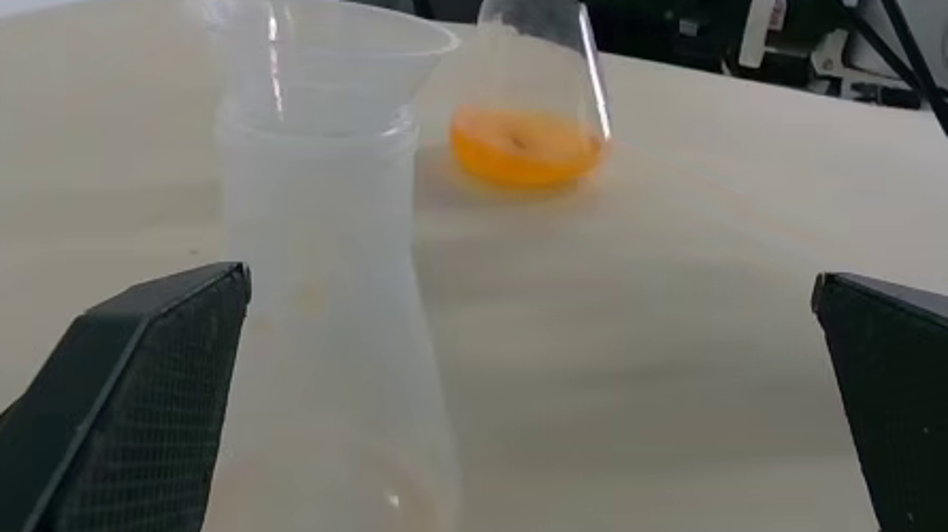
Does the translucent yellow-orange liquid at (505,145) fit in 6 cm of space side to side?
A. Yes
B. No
A.
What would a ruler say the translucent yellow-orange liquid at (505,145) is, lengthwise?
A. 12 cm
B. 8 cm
B.
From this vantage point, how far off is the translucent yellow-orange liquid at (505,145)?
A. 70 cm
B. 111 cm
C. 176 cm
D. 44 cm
D.
